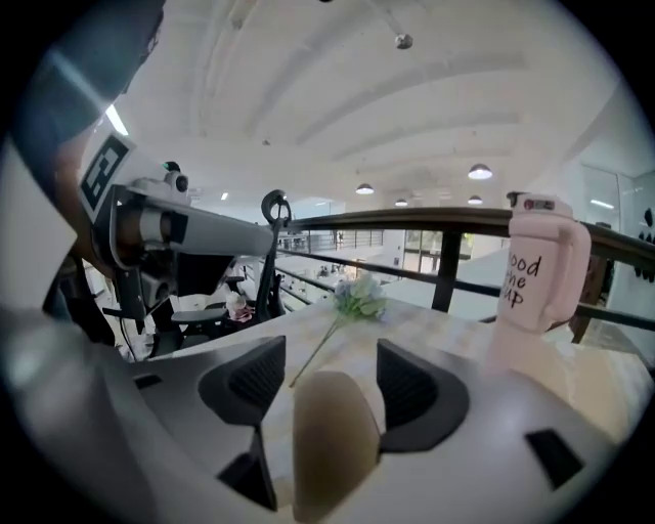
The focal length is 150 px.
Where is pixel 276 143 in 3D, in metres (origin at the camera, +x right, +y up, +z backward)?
(-1.621, 3.719, -3.939)

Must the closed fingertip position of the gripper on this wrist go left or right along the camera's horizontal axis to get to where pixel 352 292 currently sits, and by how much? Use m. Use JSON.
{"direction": "right", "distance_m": 0.060}

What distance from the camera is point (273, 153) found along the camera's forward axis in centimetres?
421.8

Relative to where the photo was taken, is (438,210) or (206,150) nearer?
(438,210)

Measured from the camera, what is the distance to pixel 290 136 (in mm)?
3623

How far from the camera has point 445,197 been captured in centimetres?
510.3

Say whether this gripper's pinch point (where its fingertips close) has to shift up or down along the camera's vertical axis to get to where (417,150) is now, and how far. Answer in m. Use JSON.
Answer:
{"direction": "up", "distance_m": 3.544}

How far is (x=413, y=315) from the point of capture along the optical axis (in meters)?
0.346

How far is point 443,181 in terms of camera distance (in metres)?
4.927

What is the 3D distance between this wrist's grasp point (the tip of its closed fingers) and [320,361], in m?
0.168

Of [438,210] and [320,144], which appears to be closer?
[438,210]

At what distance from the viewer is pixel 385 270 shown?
2.052ft

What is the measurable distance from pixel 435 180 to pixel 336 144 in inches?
165.67

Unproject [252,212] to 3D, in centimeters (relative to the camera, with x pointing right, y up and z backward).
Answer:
(-416.4, 278.5, -762.7)

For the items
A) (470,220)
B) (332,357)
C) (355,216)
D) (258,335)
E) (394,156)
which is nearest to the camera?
(332,357)

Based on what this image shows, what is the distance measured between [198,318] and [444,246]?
91.0 cm

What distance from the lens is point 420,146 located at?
3532mm

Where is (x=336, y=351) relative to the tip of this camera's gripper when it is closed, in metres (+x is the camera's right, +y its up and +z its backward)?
(0.019, -0.104, -0.148)

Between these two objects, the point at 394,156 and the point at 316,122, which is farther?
the point at 394,156

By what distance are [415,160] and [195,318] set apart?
629.0 centimetres

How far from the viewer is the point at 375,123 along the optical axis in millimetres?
2998

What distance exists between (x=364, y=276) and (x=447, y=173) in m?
6.829

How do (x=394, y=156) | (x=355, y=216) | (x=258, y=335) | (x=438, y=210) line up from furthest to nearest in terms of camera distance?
1. (x=394, y=156)
2. (x=355, y=216)
3. (x=438, y=210)
4. (x=258, y=335)

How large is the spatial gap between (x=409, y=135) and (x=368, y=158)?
1688 mm

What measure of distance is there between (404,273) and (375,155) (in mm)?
5413

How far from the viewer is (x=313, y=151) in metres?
4.550

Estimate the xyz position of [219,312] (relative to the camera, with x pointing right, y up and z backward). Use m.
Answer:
(-0.440, -0.197, -0.529)
